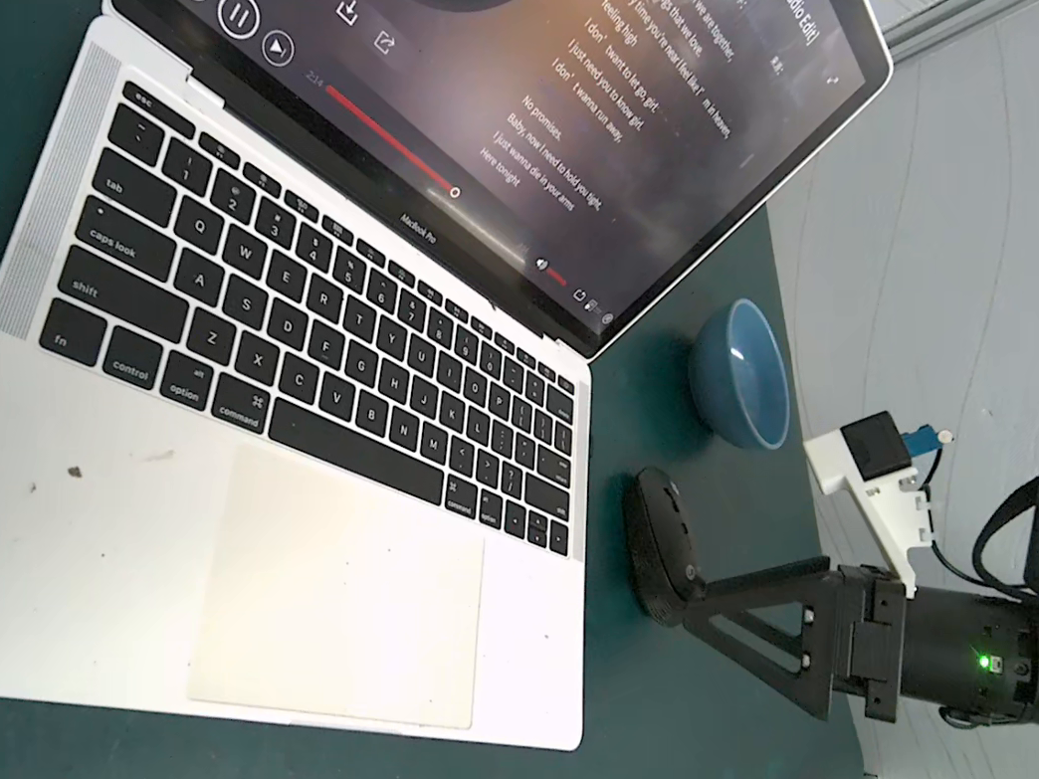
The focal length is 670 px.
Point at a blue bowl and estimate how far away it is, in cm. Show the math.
Pixel: (726, 380)
Edge pixels: (726, 307), (750, 448)
Span in pixels = √((750 − 726)² + (448 − 307)²) = 143 px
Physical span ≈ 10.4 cm
Depth = focal length × physical span / span in pixels = 670 × 10.4 / 143 = 48.7 cm
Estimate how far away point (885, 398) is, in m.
0.741
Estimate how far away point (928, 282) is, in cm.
72.7
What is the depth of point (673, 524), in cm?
42.5
